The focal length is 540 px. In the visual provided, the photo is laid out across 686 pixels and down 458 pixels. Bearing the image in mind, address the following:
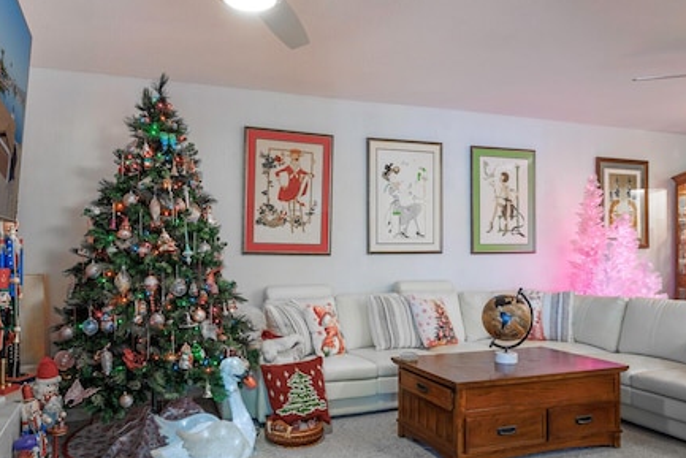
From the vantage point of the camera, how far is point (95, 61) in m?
3.75

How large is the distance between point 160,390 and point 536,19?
2994 millimetres

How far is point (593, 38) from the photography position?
349 cm

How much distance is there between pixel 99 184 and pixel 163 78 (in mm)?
1172

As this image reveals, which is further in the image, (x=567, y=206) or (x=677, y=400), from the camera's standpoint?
(x=567, y=206)

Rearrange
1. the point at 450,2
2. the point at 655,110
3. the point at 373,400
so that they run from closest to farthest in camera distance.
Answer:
1. the point at 450,2
2. the point at 373,400
3. the point at 655,110

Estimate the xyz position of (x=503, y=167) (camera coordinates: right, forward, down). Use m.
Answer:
(1.57, 5.48, -0.60)

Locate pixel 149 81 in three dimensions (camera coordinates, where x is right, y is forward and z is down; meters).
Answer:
(-1.50, 4.15, -1.14)

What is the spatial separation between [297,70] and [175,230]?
159cm

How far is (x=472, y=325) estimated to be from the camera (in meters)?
4.79

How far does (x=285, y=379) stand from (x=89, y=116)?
2.45 meters

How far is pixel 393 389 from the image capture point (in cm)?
399

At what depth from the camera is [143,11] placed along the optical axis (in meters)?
2.99

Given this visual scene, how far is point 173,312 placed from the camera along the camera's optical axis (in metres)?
3.09

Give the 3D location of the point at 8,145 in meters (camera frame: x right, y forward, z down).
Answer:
(-1.51, 2.37, -0.38)

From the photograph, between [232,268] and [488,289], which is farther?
[488,289]

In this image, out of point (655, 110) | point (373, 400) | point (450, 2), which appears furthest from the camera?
point (655, 110)

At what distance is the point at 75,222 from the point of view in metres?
3.93

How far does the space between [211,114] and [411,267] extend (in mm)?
2246

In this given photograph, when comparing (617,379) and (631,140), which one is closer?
(617,379)

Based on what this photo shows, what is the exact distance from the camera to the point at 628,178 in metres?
6.11

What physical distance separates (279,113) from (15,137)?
7.85ft

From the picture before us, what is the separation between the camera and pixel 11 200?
2615 mm
